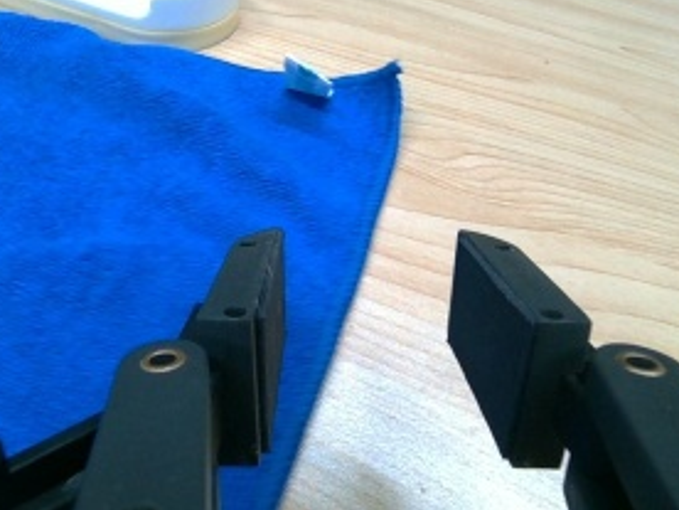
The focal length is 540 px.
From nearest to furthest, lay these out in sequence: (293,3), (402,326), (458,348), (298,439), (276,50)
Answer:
(458,348) < (298,439) < (402,326) < (276,50) < (293,3)

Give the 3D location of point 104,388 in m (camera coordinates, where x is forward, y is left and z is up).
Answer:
(0.128, 0.057, -0.032)

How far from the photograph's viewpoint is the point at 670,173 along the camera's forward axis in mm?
224

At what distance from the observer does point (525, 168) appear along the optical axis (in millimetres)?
215

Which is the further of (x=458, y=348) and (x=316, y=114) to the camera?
(x=316, y=114)

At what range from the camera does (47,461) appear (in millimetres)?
65

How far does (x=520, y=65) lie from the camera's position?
0.877 ft

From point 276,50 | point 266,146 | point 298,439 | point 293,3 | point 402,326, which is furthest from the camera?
point 293,3

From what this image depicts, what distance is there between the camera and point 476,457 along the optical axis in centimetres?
13.8

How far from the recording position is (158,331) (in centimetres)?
14.4

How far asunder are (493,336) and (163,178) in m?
0.138

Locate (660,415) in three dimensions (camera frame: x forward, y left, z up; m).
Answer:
(0.062, -0.037, -0.018)

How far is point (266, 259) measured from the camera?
9.5 centimetres

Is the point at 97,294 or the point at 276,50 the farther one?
the point at 276,50

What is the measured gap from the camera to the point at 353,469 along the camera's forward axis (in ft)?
0.434

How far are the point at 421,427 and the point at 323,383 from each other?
1.12 inches

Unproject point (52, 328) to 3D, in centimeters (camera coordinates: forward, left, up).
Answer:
(14.6, 8.0, -2.1)

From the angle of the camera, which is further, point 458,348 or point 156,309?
point 156,309

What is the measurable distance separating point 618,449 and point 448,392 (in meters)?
0.088

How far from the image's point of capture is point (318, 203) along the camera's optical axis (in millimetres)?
188

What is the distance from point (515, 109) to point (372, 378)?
0.154m

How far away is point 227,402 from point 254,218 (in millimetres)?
109

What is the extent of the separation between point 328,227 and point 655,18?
26.9cm
